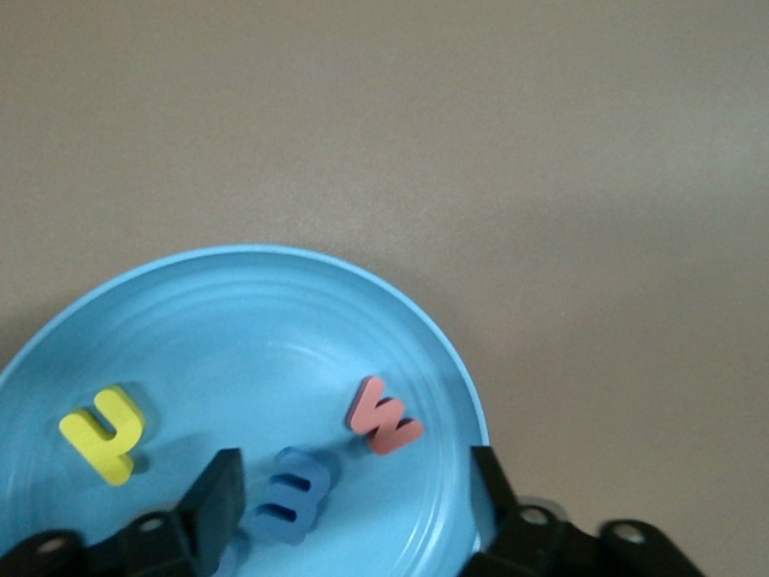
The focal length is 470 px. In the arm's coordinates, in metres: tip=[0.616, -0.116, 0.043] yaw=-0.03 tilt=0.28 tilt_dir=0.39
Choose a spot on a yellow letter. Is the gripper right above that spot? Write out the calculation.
Yellow letter: pixel (101, 433)
Going straight down, the gripper lands at: (336, 423)
Offset right in the image ≈ -0.091 m
Offset up in the image ≈ 0.006 m (as if seen from straight overhead; perspective puts the point's pixel below the landing spot)
Image right, in the arm's axes = (cos(yaw), sin(yaw)) = (cos(-0.03), sin(-0.03)) = (1.000, -0.030)
Image up, in the arm's axes = (-sin(yaw), cos(yaw)) = (0.030, 1.000)
Move = offset right * image right + offset up * image up = -0.091 * (1.000, -0.030) + 0.006 * (0.030, 1.000) = (-0.091, 0.009) m
Goal = tip + move = (0.616, -0.116) + (-0.091, 0.009) = (0.525, -0.107) m
Length of the move = sqrt((-0.091)^2 + 0.009^2) = 0.091 m
Lined up (within 0.02 m)? 0.091 >= 0.02, so no
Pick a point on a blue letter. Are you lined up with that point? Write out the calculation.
Blue letter: pixel (293, 494)
Going straight down, the gripper lands at: (336, 423)
Offset right in the image ≈ -0.019 m
Offset up in the image ≈ -0.026 m
Image right, in the arm's axes = (cos(yaw), sin(yaw)) = (cos(-0.03), sin(-0.03)) = (1.000, -0.030)
Image up, in the arm's axes = (-sin(yaw), cos(yaw)) = (0.030, 1.000)
Move = offset right * image right + offset up * image up = -0.019 * (1.000, -0.030) + (-0.026) * (0.030, 1.000) = (-0.020, -0.025) m
Goal = tip + move = (0.616, -0.116) + (-0.020, -0.025) = (0.596, -0.141) m
Length of the move = sqrt((-0.020)^2 + (-0.025)^2) = 0.032 m
Lined up (within 0.02 m)? 0.032 >= 0.02, so no
